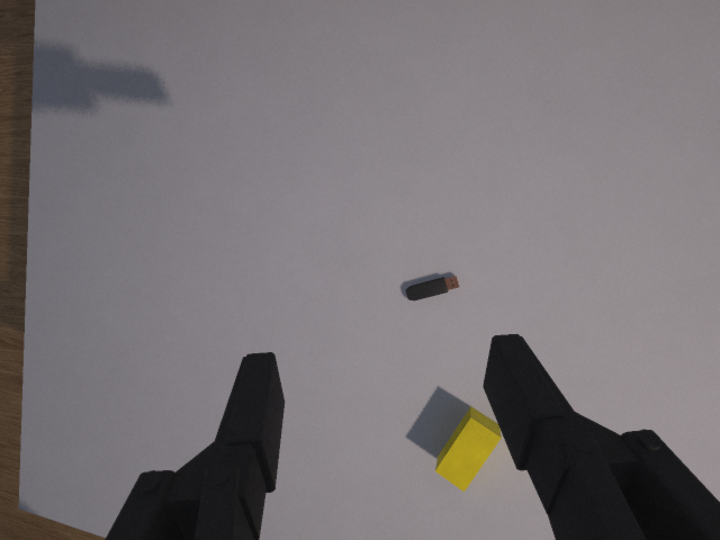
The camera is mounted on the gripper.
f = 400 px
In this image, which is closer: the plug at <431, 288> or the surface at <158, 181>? The plug at <431, 288>
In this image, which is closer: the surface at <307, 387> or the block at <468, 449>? The block at <468, 449>
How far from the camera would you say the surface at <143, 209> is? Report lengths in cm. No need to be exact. About 52 cm
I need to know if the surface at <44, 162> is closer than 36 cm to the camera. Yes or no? No
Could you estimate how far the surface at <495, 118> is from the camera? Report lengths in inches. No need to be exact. About 16 in
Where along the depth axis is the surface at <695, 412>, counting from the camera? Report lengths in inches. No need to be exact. About 14 in
